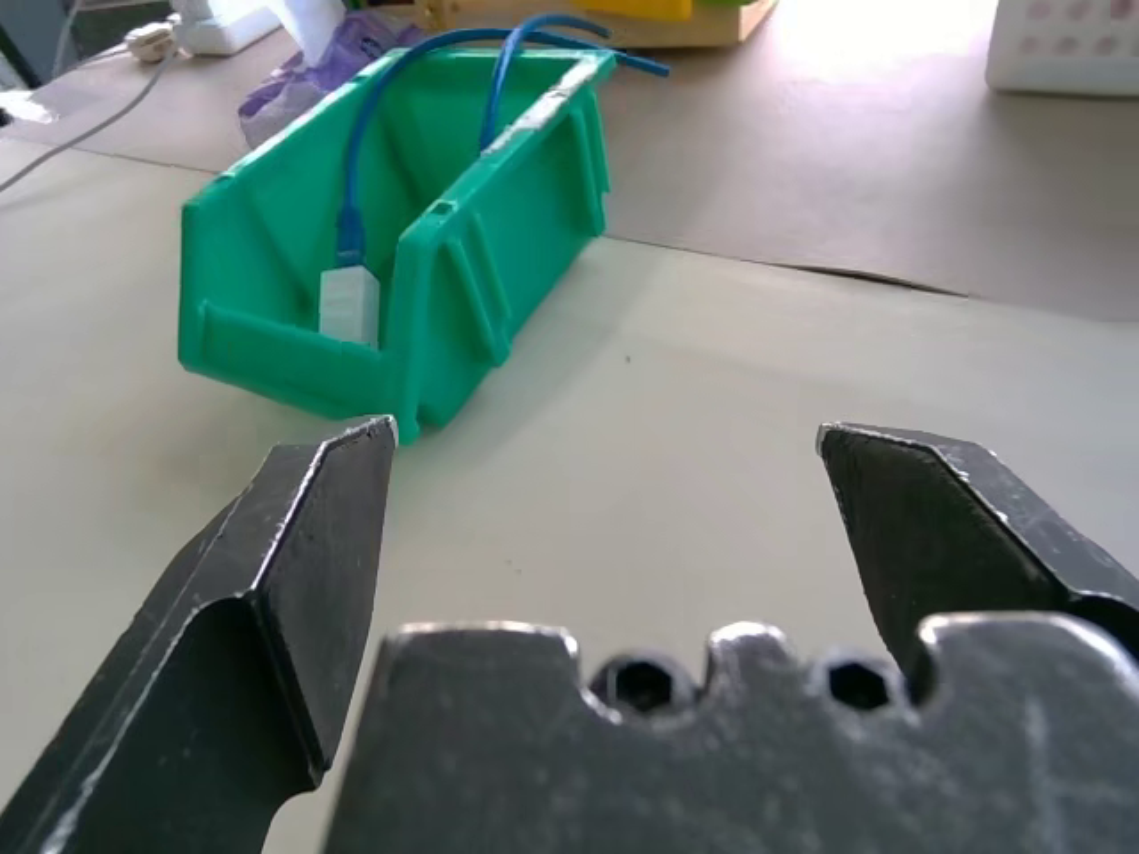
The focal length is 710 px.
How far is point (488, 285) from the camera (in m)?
0.25
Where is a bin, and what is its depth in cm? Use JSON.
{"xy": [476, 232], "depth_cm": 23.6}
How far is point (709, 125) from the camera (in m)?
0.39
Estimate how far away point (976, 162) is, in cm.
31.5
